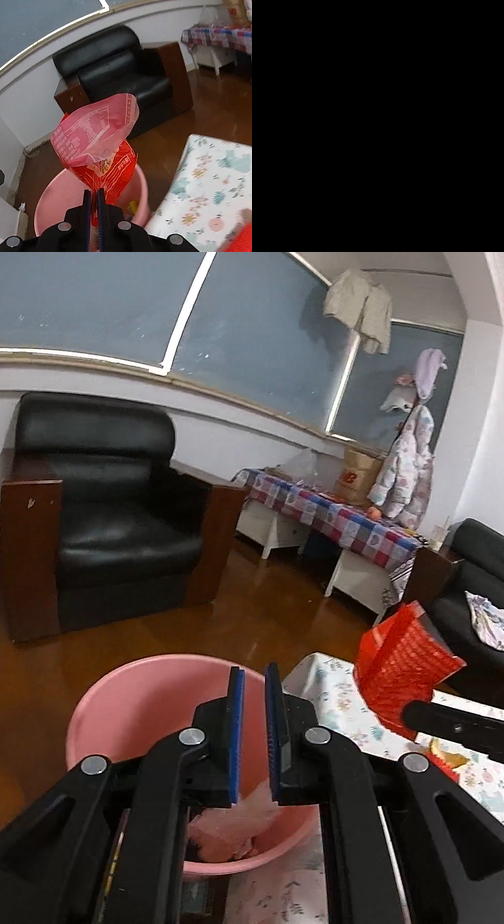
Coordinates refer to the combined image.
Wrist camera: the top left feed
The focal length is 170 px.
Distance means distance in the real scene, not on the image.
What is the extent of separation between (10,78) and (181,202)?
1.731m

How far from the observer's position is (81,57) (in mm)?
1345

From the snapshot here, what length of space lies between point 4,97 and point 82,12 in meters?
1.184

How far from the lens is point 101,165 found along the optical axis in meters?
0.121

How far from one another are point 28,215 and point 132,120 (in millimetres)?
1189

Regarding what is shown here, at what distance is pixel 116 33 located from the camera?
4.528 feet

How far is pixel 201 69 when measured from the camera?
1896mm

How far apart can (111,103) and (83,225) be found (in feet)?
0.298

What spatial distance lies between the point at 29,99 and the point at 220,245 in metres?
1.808

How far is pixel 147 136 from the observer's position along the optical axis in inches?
46.82

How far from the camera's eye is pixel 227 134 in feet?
3.085

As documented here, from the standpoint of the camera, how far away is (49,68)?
1.449 meters

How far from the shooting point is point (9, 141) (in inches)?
56.84

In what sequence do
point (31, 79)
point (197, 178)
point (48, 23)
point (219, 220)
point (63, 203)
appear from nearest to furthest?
point (219, 220), point (197, 178), point (63, 203), point (48, 23), point (31, 79)

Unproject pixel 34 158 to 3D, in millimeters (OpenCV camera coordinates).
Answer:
(-955, 326, 1526)

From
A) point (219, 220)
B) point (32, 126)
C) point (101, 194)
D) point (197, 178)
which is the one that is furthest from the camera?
point (32, 126)

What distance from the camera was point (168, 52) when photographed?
998 mm

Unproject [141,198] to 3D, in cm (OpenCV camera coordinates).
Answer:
(2.4, 10.1, 21.9)

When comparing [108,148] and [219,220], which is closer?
[108,148]

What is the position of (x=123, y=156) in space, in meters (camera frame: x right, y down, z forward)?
(-0.002, 0.025, 0.136)

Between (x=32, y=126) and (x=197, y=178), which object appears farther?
(x=32, y=126)

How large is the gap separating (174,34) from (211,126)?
1.263m

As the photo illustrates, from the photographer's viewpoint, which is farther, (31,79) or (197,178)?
(31,79)
